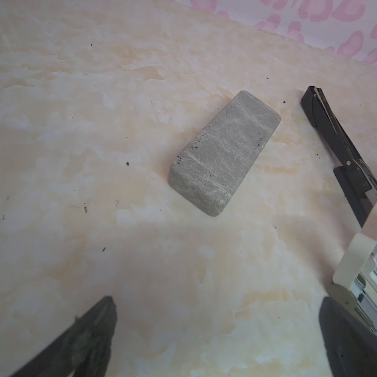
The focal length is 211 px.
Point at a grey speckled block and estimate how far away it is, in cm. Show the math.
Location: (222, 153)
Endpoints: (198, 134), (250, 168)
Apparent size = √((250 - 198)² + (168 - 134)²) = 62 px
Real size ≈ 6.4 cm
Distance = focal length × real size / apparent size = 211 × 6.4 / 62 = 21.8 cm
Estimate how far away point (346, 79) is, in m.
0.457
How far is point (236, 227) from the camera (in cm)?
22.6
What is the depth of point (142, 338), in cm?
16.2
